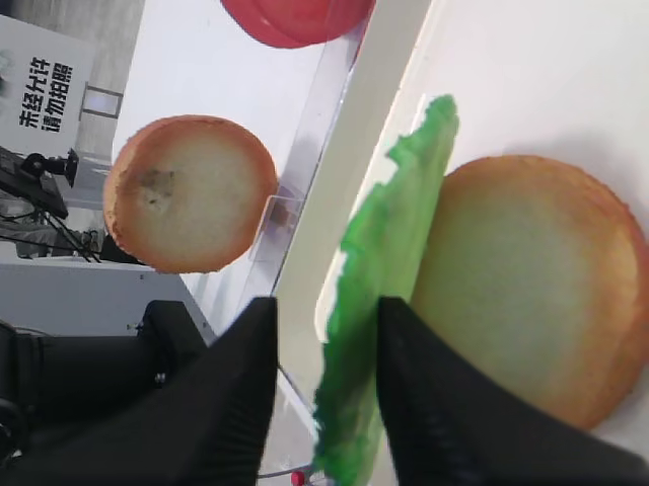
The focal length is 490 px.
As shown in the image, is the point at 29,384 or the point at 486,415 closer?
the point at 486,415

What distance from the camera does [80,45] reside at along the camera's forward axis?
2.215m

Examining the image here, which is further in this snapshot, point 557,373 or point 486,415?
point 557,373

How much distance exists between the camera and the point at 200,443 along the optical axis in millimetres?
61

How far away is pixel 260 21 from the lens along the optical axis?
227 millimetres

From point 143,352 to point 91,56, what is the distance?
7.350 ft

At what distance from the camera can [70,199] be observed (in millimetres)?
1042

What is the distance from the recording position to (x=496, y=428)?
0.213ft

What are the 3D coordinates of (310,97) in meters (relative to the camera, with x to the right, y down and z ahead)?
(-0.010, -0.076, 0.292)

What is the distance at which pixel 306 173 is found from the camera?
285 mm

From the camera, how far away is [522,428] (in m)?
0.065

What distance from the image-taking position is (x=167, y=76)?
497 mm

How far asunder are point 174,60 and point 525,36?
0.384m

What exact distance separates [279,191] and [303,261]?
60 mm

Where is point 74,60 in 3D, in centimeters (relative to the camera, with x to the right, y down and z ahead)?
(-112.2, -74.1, 221.3)

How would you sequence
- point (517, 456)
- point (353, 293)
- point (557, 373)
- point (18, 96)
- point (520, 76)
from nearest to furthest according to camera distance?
point (517, 456)
point (353, 293)
point (557, 373)
point (520, 76)
point (18, 96)

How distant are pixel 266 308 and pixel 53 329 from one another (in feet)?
2.617
